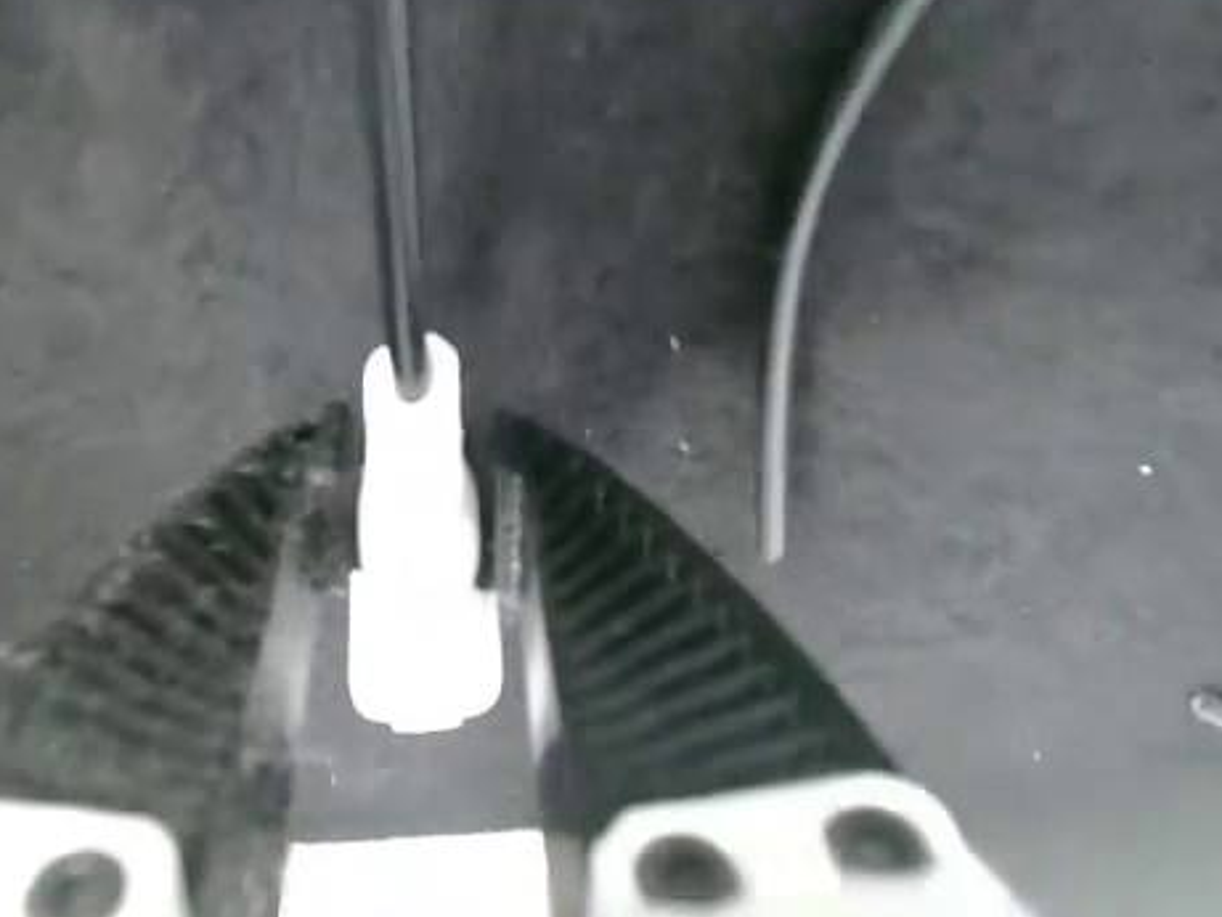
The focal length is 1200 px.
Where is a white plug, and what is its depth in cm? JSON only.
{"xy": [422, 618], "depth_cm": 12.2}
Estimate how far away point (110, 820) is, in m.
0.08
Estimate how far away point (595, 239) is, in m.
0.12
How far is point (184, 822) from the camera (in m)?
0.08
